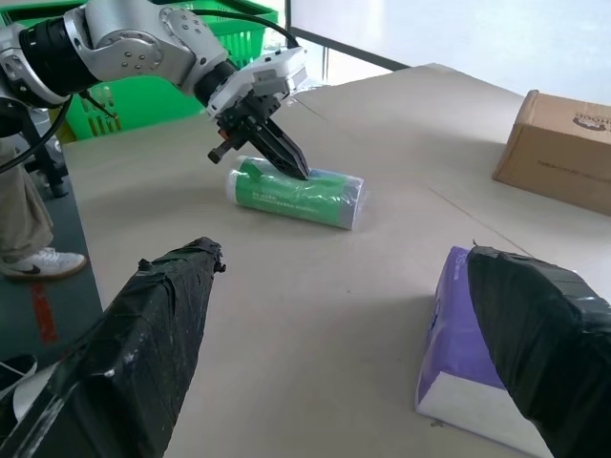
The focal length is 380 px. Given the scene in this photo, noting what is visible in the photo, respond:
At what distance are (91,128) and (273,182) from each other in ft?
1.182

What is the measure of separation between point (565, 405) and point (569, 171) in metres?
0.436

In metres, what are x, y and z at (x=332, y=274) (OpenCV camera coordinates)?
(0.029, 0.039, 0.333)

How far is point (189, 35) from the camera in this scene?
0.325m

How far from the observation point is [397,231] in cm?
38.0

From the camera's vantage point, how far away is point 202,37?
332mm

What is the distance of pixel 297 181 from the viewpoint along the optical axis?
15.09 inches

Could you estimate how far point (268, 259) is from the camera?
34.4cm

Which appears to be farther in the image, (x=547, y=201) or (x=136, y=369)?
(x=547, y=201)

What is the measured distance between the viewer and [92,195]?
1.415ft

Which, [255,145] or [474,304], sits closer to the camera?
[474,304]

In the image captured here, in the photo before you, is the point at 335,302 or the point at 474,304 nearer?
the point at 474,304

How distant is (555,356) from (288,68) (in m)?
0.301

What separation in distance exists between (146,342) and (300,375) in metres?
0.214

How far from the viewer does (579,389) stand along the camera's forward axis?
61 millimetres

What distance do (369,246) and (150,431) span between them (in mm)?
314

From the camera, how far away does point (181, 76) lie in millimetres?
342

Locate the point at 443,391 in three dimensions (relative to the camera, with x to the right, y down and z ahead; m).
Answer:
(0.083, 0.093, 0.215)

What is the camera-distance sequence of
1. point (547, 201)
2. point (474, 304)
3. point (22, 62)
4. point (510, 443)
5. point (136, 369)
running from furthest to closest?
point (547, 201) > point (22, 62) > point (510, 443) > point (474, 304) > point (136, 369)

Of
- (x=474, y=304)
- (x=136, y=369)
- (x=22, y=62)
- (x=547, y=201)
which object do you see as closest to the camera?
(x=136, y=369)

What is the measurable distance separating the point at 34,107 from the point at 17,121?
0.061 ft

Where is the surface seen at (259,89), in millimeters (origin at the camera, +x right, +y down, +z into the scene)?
(-35, -123, 328)

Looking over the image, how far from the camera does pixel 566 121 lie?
0.416 meters
